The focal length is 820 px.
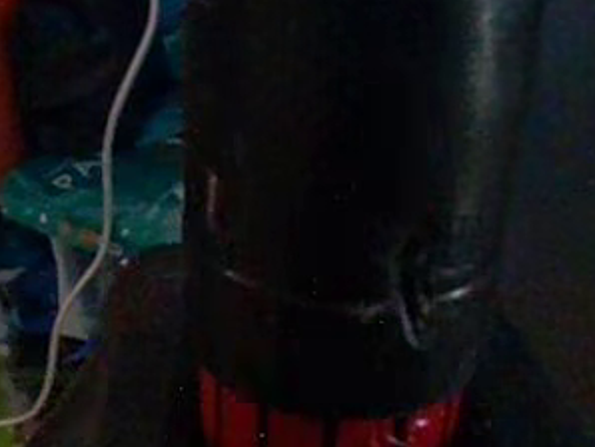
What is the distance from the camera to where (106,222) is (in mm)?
666

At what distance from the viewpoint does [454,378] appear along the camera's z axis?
62mm

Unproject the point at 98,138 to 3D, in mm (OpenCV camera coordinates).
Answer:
(-178, -75, 717)

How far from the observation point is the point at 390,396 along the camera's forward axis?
0.059 meters

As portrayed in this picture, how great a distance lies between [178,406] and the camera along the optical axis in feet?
0.204

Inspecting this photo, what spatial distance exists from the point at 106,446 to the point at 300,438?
1.4 centimetres

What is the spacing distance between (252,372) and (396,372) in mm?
10

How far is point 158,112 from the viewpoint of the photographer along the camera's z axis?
734mm

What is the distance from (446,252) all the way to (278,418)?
17 mm

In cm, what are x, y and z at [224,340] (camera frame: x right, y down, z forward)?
(-0.5, 0.9, 5.9)

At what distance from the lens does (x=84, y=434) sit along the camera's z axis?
59 mm

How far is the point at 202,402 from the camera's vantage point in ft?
0.211

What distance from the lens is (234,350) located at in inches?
2.33

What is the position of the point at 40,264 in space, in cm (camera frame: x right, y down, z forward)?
(-26.2, 4.2, 81.0)

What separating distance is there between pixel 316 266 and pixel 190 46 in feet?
0.062

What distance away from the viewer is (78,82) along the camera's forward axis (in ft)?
2.260

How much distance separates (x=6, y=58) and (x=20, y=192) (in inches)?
4.52
